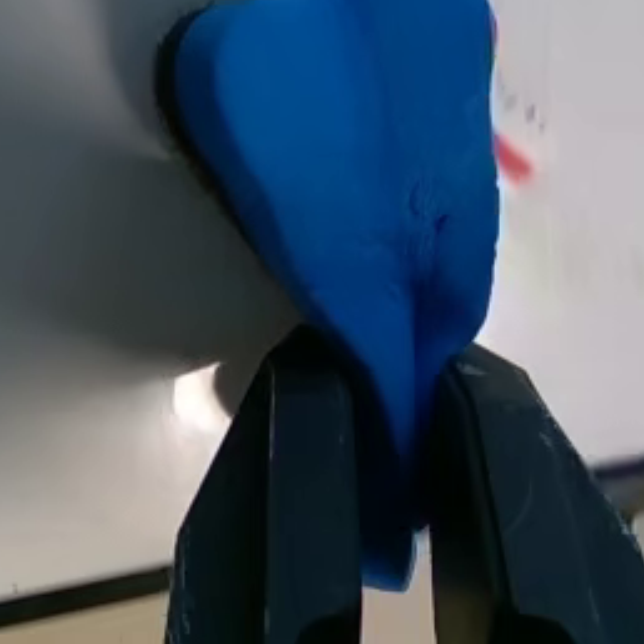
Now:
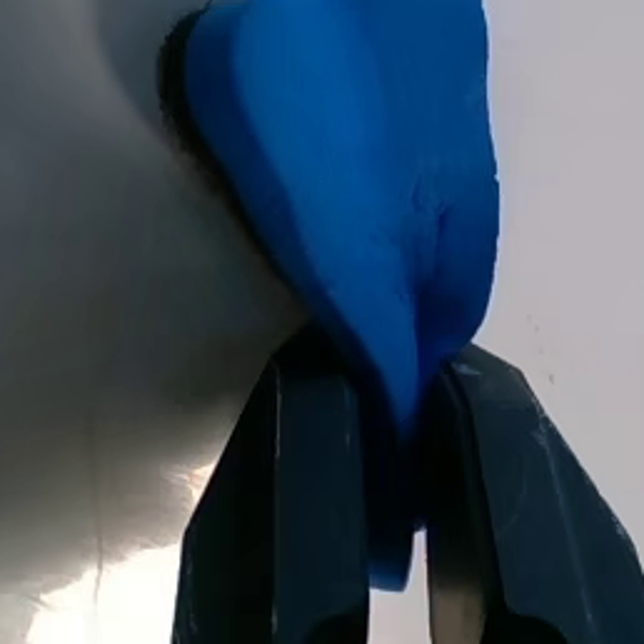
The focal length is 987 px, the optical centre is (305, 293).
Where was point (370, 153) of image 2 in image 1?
moved
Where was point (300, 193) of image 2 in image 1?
moved
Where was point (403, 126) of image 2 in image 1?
moved
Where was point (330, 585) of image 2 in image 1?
on the gripper
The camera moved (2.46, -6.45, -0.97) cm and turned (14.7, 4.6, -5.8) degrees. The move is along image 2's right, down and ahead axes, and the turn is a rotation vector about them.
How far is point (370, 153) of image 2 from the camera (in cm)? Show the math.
Match in image 1: it moved, so can't triangulate
Depth ~ 10.4 cm
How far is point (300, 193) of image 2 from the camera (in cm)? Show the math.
Match in image 1: it moved, so can't triangulate
Depth ~ 10.1 cm
